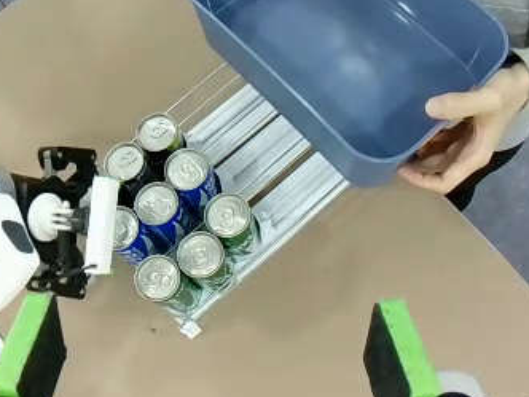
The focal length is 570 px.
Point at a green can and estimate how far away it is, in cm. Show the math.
Pixel: (231, 224)
Edge pixels: (217, 237), (250, 209)
Span in pixels = √((250 − 217)² + (237 − 209)²) = 43 px
Real span ≈ 4.7 cm
Depth = focal length × real span ÷ span in pixels = 570 × 4.7 ÷ 43 = 62.3 cm
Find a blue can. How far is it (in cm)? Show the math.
Pixel: (168, 220)
Edge pixels: (146, 226), (179, 201)
Span in pixels = √((179 − 146)² + (226 − 201)²) = 41 px
Real span ≈ 4.7 cm
Depth = focal length × real span ÷ span in pixels = 570 × 4.7 ÷ 41 = 65.3 cm
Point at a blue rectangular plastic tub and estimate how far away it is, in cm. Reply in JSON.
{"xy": [321, 8], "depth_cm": 61.5}
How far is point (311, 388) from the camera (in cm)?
67.0
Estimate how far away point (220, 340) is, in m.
0.712
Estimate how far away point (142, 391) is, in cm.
70.5
